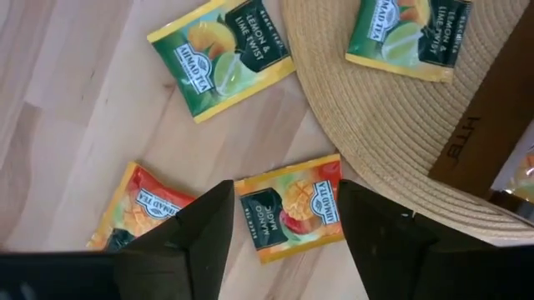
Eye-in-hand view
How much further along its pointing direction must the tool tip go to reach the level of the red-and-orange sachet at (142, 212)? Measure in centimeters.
6.6 cm.
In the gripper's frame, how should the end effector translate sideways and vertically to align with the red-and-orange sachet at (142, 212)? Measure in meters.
Move the gripper 0.097 m to the left and 0.053 m down.
